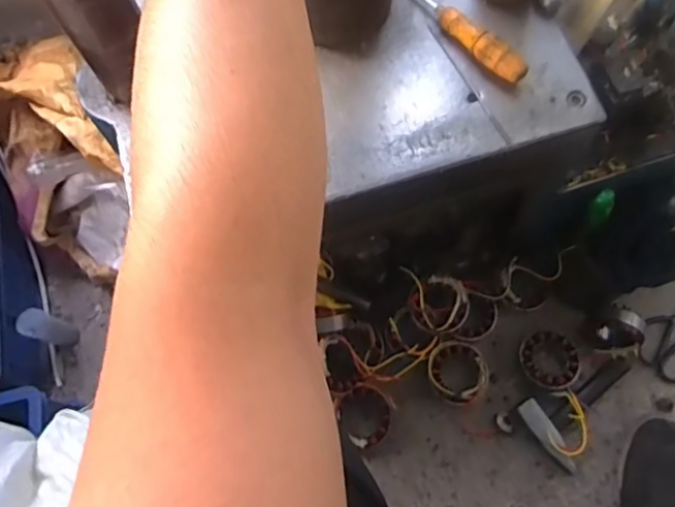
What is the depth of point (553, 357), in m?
0.875
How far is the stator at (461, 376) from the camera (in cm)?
87.1
